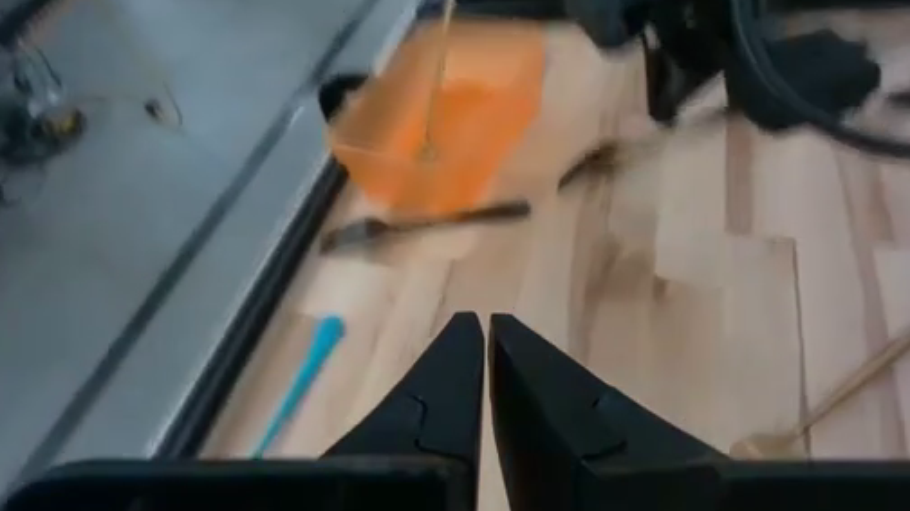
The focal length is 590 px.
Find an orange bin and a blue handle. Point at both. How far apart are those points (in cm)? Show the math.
Orange bin: pixel (423, 181), depth ≈ 46.6 cm
Blue handle: pixel (331, 327), depth ≈ 43.2 cm
Offset across the image ≈ 13.0 cm
Depth offset = 46.6 − 43.2 = 3.4 cm
Distance = √(offset across the image² + depth offset²) = √(13.0² + 3.4²) = 13.4 cm
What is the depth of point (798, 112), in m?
0.256
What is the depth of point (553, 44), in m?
0.603
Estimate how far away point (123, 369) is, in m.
1.571
